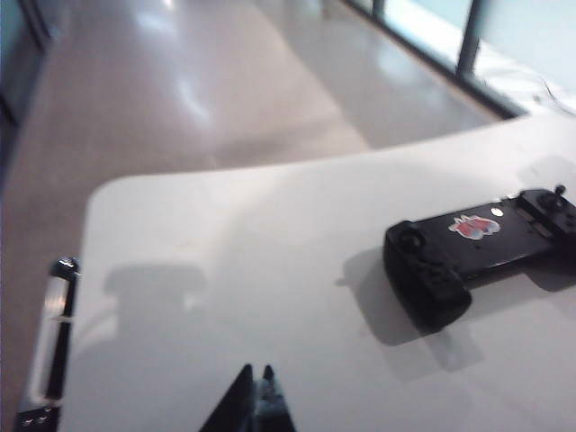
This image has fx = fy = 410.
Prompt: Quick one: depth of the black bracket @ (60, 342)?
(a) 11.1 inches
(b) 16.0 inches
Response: (b) 16.0 inches

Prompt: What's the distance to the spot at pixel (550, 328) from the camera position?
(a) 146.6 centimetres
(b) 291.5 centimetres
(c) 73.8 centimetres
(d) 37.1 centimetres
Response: (d) 37.1 centimetres

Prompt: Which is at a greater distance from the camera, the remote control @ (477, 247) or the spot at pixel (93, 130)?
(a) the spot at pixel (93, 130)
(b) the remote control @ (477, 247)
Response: (a) the spot at pixel (93, 130)

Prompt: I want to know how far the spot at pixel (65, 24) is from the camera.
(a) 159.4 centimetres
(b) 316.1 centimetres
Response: (b) 316.1 centimetres

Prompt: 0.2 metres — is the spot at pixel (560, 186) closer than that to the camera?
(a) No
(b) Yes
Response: (a) No

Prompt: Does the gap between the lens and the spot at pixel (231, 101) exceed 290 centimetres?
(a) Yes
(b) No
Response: (b) No

